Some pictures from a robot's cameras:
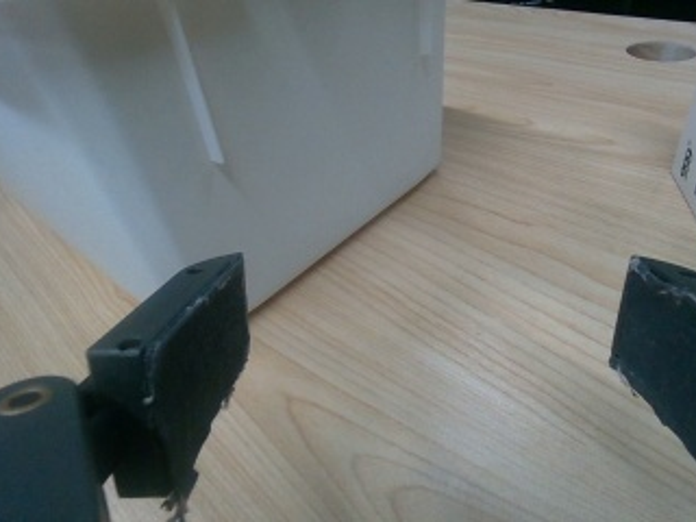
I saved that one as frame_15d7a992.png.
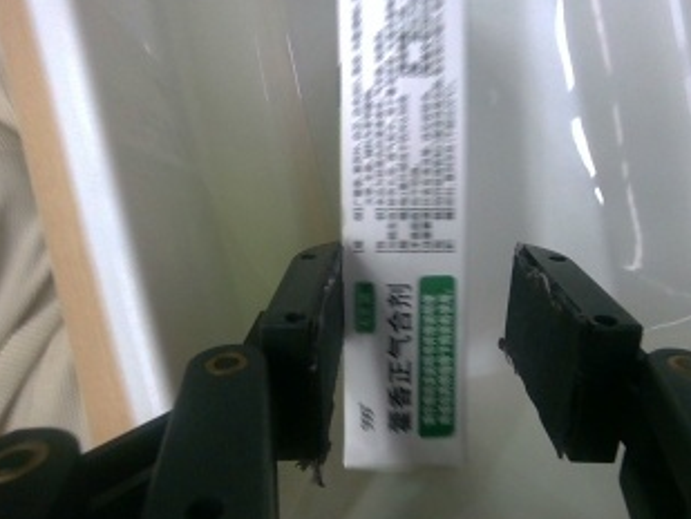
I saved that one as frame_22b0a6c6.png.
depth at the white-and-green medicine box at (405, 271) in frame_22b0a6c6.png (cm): 9.5
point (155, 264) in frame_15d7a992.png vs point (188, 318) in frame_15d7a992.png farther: point (155, 264) in frame_15d7a992.png
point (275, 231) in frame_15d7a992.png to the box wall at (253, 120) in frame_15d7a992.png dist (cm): 4.2
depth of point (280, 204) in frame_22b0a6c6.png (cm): 19.9
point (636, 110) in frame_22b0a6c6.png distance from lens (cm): 18.4
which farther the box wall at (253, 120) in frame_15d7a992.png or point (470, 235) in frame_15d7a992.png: point (470, 235) in frame_15d7a992.png
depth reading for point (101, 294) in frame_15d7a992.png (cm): 20.9
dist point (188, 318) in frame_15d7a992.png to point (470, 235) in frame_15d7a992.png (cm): 15.6
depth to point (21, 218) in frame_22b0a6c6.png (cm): 27.7
